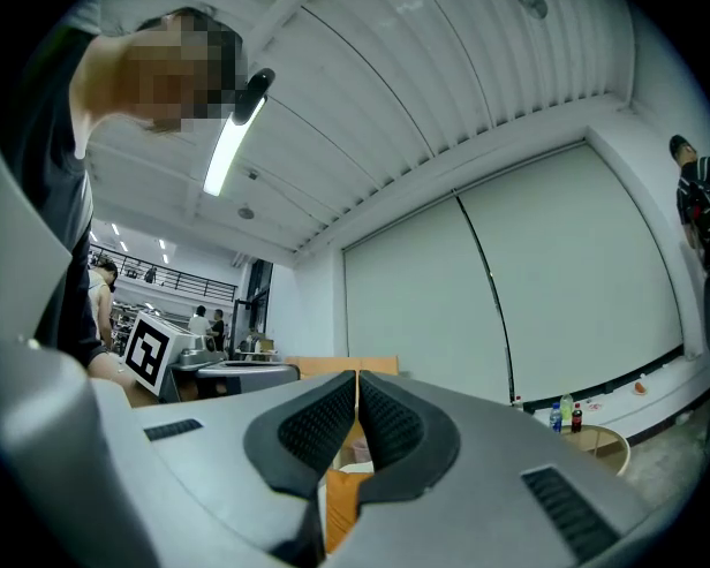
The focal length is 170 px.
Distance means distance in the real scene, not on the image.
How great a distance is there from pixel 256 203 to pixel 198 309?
8.235ft

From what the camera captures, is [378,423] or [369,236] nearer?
[378,423]

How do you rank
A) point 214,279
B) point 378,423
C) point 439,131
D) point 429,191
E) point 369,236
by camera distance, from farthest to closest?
1. point 214,279
2. point 369,236
3. point 429,191
4. point 439,131
5. point 378,423

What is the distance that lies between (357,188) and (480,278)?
1.71 m

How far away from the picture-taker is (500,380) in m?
1.01

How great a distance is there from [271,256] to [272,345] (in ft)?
5.27

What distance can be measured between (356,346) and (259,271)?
5.39m

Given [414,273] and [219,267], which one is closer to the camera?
[414,273]

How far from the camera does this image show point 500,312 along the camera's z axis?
1.16 meters

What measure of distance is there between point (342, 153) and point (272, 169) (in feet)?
2.64

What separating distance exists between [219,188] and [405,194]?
1.99 meters

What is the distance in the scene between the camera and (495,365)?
107.9 cm

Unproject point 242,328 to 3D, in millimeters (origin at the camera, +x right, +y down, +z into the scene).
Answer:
(-3837, 1537, 5289)

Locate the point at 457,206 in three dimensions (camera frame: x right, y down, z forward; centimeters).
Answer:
(108.9, -82.8, 161.5)

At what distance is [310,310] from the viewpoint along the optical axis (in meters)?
2.59

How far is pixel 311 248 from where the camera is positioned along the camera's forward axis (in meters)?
2.86

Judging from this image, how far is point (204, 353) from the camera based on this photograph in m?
0.16

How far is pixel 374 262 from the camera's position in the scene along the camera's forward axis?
224.7 centimetres

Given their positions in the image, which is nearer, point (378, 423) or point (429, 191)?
point (378, 423)

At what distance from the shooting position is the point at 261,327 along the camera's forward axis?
15.613 feet

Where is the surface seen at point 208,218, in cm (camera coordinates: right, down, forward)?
(-227.0, -100.8, 213.8)

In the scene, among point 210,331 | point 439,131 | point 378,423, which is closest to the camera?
point 378,423

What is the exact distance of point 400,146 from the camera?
1502 millimetres
